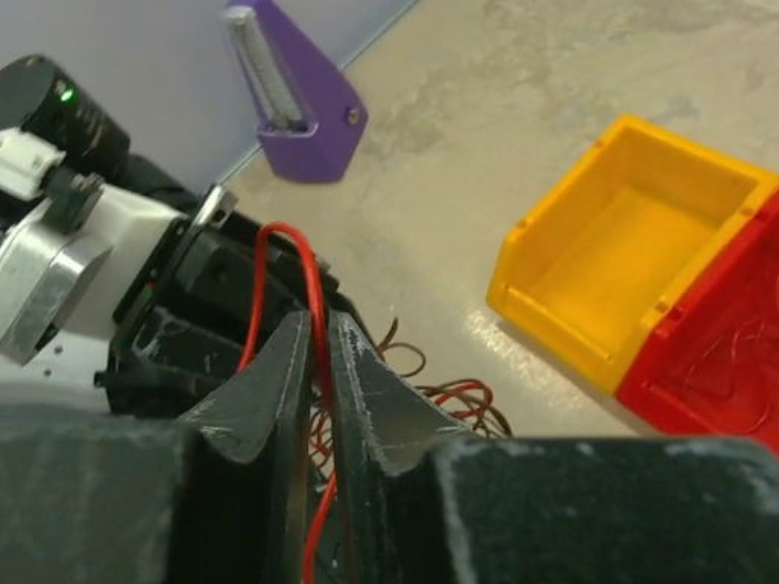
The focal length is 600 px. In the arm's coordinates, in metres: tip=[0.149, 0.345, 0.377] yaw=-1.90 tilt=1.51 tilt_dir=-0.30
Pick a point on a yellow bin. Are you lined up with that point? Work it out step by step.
Yellow bin: at (594, 266)
Going straight down, the gripper lands at: (539, 550)
Error right in the image ≈ 0.088 m
Error up in the image ≈ 0.206 m
Image right, in the arm's axes = (cos(yaw), sin(yaw)) = (cos(-1.90), sin(-1.90)) = (-0.323, -0.946)
Image up, in the arm's axes = (-sin(yaw), cos(yaw)) = (0.946, -0.323)
Move = error right × image right + error up × image up = 0.088 × (-0.323, -0.946) + 0.206 × (0.946, -0.323) = (0.166, -0.150) m
New position = tip + move = (0.149, 0.345) + (0.166, -0.150) = (0.315, 0.195) m
Length of the move = √(0.166² + (-0.150)²) = 0.224 m
Lined up (within 0.02 m)? 0.224 ≥ 0.02, so no
